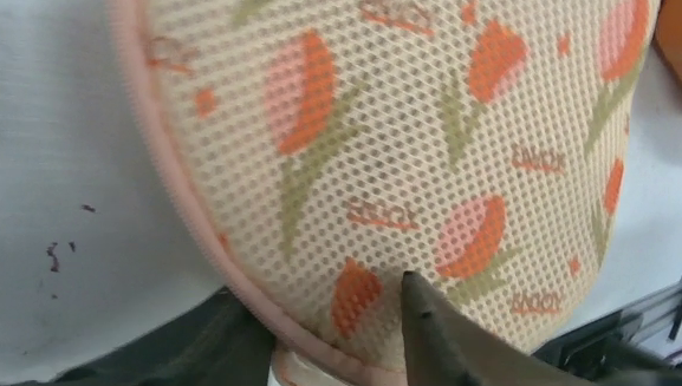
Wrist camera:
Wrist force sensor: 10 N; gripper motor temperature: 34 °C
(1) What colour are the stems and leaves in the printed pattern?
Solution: Olive green
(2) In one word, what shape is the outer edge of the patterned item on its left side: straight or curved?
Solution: Curved
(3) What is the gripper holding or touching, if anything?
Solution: A patterned mesh-textured cloth item
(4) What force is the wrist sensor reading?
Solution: The wrist force sensor reads 10 N.
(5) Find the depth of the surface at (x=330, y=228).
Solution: 5.1 inches
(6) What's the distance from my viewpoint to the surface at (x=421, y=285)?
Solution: 4.9 inches
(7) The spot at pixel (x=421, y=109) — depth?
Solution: 5.4 inches
